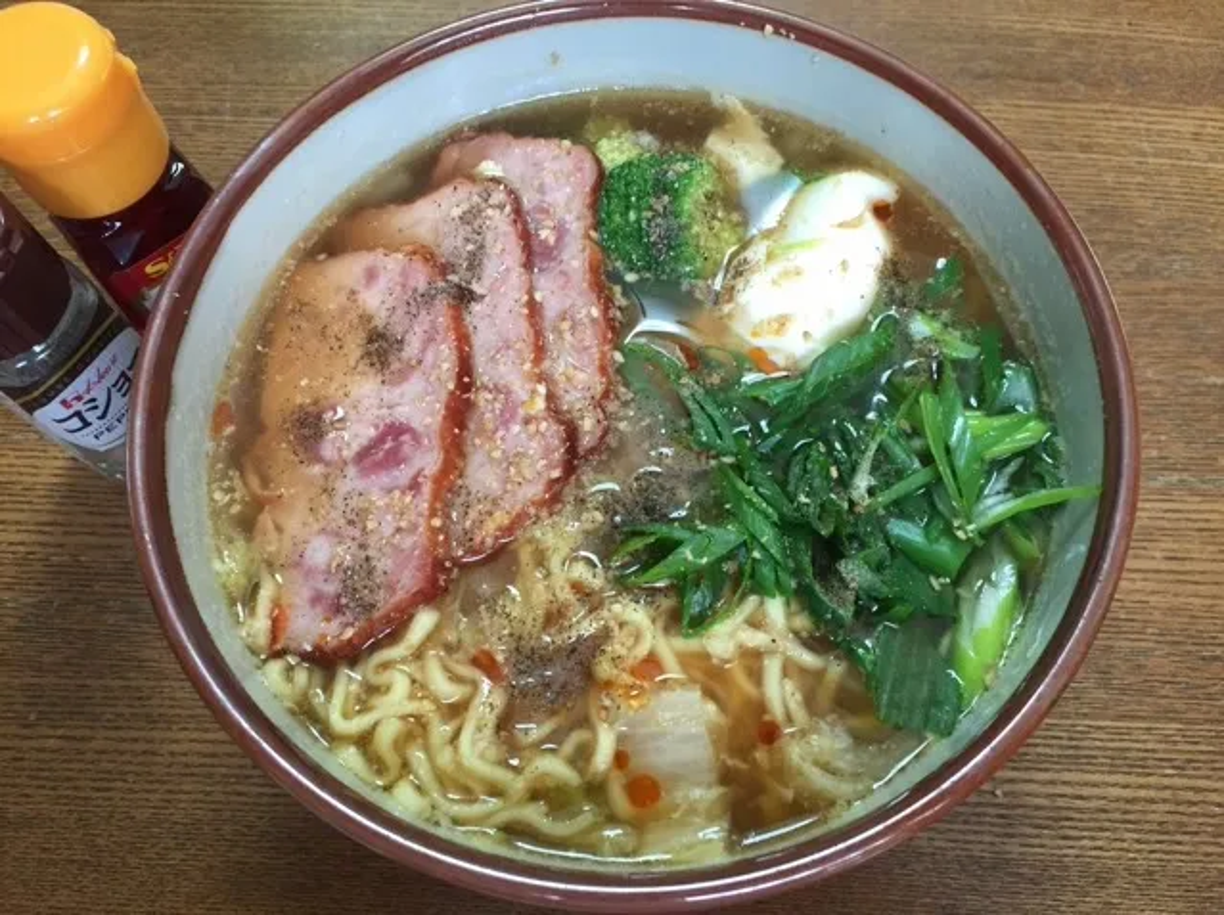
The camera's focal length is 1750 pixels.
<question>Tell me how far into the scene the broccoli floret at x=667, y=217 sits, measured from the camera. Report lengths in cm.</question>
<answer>36.7</answer>
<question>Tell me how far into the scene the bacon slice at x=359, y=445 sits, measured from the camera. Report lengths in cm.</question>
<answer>35.3</answer>
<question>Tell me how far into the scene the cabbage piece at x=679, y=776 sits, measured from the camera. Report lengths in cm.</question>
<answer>33.9</answer>
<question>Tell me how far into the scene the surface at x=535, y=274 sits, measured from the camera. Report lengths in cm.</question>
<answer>37.1</answer>
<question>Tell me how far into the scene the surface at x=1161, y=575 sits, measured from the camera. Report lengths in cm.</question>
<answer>36.6</answer>
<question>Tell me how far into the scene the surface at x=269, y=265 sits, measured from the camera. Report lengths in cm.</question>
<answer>36.7</answer>
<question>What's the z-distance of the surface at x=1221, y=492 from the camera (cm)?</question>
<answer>37.3</answer>
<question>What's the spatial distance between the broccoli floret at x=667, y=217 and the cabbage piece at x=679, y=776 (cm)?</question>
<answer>11.6</answer>
